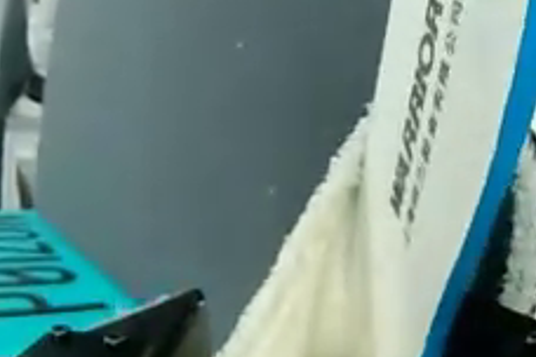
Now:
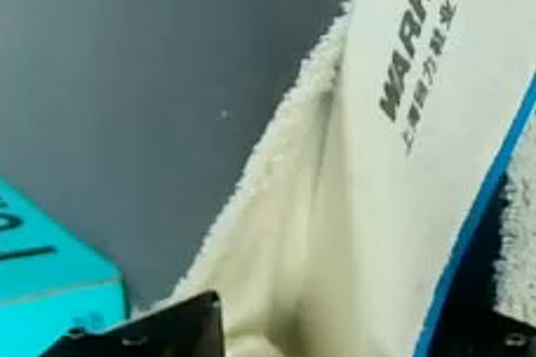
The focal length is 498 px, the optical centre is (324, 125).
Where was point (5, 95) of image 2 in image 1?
[62, 150]
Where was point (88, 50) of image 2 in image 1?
[142, 116]
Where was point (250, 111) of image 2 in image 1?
[293, 187]
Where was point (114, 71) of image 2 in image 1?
[166, 139]
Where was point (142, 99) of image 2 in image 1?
[193, 168]
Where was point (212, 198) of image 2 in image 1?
[257, 267]
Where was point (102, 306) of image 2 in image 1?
out of view
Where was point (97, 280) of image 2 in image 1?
hidden
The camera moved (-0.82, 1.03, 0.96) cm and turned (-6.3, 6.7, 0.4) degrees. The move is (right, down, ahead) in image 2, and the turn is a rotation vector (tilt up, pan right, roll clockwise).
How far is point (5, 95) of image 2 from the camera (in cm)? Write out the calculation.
In image 1: (62, 150)
Lens distortion: too large to triangulate
Depth by eye ≈ 44.7 cm
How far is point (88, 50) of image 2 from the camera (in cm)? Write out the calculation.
In image 1: (142, 116)
Lens distortion: too large to triangulate
Depth by eye ≈ 31.8 cm
